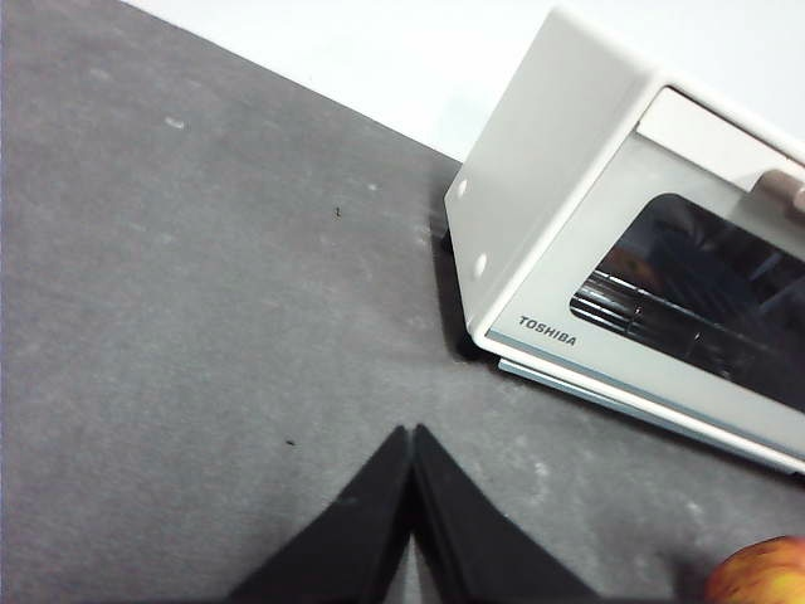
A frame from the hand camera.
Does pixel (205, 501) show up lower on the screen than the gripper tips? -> yes
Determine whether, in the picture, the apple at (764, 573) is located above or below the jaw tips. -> below
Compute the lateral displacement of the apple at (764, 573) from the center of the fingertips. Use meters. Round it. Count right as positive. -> 0.17
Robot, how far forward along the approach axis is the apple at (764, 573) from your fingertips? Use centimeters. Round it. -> 11
